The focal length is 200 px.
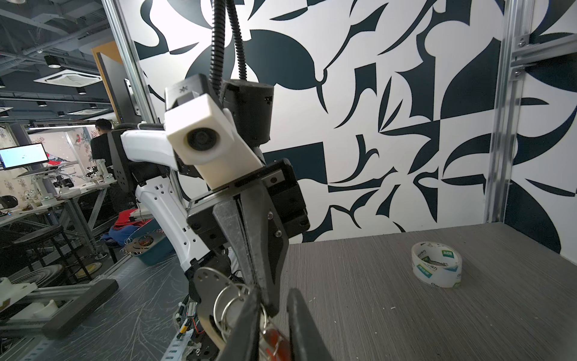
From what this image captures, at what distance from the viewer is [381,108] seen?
1.929 feet

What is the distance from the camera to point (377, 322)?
385mm

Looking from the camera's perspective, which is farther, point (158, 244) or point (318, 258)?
point (158, 244)

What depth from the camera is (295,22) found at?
553 mm

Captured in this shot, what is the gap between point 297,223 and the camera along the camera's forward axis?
0.191 meters

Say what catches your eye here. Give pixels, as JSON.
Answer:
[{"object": "small red tag", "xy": [271, 339]}]

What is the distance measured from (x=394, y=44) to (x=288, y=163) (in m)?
0.574

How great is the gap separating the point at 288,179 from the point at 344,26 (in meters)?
0.555

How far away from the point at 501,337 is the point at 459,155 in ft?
1.449

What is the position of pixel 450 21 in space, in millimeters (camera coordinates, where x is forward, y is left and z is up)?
(505, -439, 377)

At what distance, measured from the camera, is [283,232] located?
0.178 meters

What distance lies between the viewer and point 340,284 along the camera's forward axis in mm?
484

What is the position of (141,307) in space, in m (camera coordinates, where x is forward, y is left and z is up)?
(0.547, 0.361, -0.315)

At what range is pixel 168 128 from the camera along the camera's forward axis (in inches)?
4.59

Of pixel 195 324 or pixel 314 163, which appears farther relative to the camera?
pixel 314 163

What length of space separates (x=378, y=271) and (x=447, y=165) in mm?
380

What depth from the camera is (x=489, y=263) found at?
452mm

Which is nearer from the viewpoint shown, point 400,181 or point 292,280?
point 292,280
